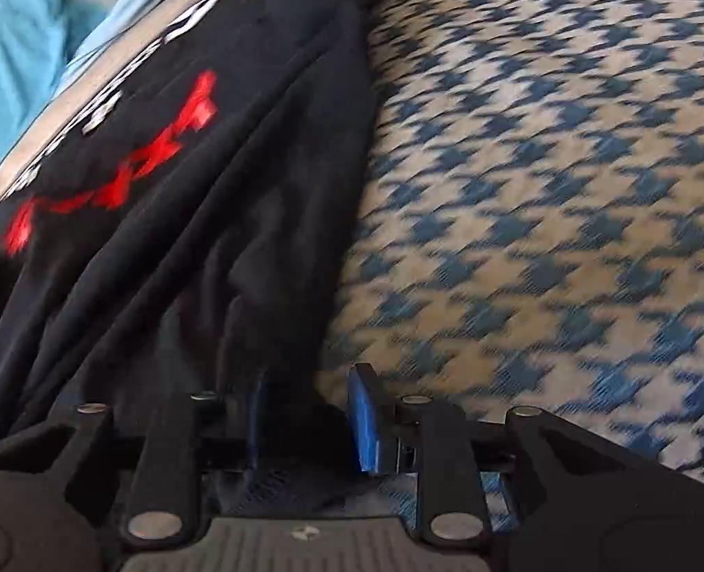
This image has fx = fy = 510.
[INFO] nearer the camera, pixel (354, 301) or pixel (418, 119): Pixel (354, 301).
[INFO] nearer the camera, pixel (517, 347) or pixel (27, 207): Pixel (517, 347).
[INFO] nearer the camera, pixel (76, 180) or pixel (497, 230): Pixel (497, 230).
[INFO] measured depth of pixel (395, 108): 23.7 centimeters.
